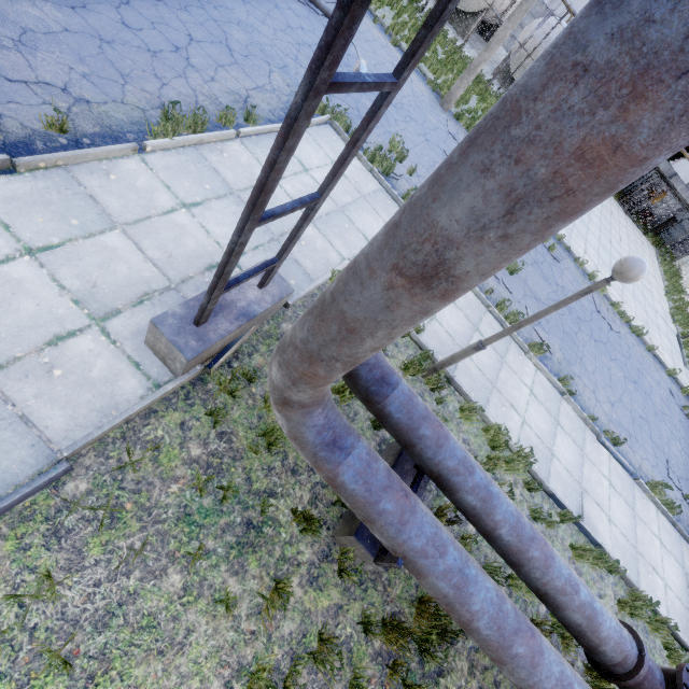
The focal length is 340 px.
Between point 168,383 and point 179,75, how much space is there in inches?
233

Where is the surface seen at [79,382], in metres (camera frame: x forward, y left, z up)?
(3.46, 2.66, -0.38)

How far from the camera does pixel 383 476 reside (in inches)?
133

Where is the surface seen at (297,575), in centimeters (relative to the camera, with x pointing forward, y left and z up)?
(378, 51, -253)

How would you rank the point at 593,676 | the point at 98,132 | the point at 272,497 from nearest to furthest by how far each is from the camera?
the point at 272,497 → the point at 98,132 → the point at 593,676

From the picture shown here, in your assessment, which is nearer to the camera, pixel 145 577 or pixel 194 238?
pixel 145 577

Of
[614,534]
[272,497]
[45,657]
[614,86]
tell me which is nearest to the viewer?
[614,86]

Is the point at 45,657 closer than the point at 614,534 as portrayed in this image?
Yes

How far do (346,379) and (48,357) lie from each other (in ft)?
9.93

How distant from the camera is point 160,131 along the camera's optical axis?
213 inches

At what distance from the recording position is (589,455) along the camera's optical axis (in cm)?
836

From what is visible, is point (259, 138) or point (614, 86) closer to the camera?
point (614, 86)

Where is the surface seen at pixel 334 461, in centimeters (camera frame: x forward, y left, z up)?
(327, 10, -111)

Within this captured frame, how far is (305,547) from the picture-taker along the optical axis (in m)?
3.95

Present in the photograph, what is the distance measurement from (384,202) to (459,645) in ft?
26.9

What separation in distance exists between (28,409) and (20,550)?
1.17m

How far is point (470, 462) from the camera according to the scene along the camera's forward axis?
13.6ft

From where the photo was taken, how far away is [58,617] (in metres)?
2.73

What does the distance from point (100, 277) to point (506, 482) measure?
657cm

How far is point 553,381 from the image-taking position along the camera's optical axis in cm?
883

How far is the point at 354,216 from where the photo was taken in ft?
24.0

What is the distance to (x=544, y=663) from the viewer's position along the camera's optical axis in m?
3.47

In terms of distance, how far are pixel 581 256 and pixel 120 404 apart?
17.0 metres
